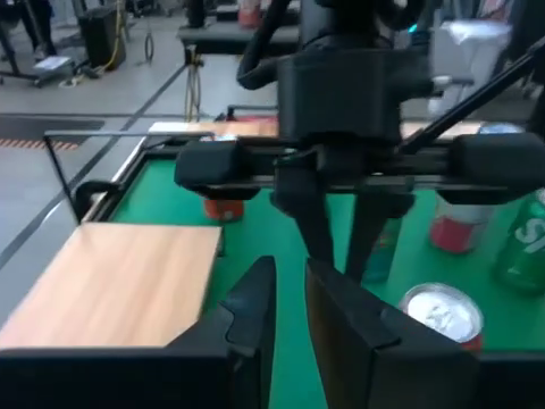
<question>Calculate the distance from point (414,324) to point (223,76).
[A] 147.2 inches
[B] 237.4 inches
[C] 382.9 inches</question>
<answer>[A]</answer>
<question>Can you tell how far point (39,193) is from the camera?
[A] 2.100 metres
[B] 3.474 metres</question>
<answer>[A]</answer>
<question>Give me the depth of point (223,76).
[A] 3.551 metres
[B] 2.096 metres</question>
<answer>[A]</answer>
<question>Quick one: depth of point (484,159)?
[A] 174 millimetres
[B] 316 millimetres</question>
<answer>[A]</answer>
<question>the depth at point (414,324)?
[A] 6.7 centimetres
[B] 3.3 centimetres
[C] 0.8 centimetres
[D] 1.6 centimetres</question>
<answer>[A]</answer>
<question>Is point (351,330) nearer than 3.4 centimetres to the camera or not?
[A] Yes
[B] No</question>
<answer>[B]</answer>
